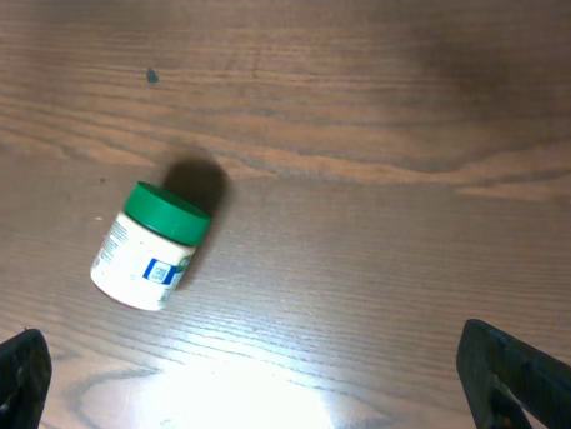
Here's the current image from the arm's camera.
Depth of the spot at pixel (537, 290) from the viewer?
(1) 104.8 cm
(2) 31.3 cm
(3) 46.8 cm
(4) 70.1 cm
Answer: 2
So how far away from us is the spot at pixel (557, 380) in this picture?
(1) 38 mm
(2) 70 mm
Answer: 2
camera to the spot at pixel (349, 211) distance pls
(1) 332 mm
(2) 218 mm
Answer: 1
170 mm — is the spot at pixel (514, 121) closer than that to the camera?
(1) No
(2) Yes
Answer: 1
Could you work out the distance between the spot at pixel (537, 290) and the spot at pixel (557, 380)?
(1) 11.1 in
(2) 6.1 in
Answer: 1
